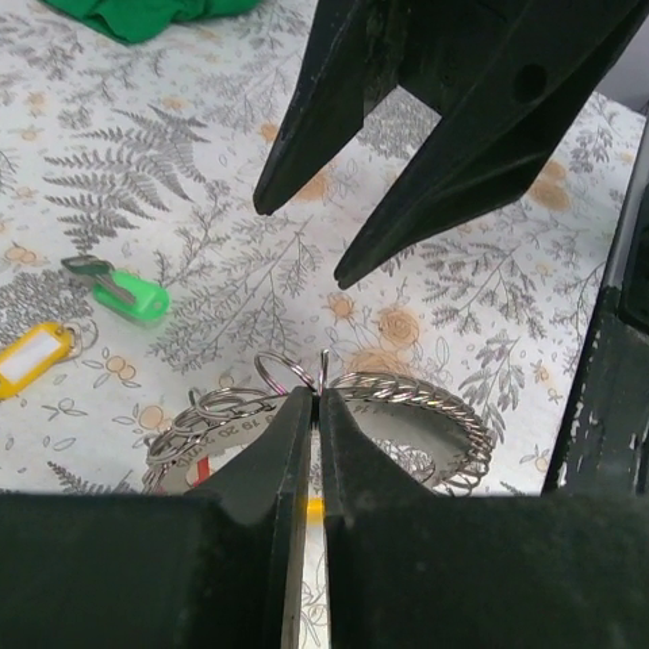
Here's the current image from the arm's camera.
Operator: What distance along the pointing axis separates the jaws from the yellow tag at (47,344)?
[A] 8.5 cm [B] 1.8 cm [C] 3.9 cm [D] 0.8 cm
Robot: A
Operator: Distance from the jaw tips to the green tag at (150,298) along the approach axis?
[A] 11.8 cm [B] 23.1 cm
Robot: A
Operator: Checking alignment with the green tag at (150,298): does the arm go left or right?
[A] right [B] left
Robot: B
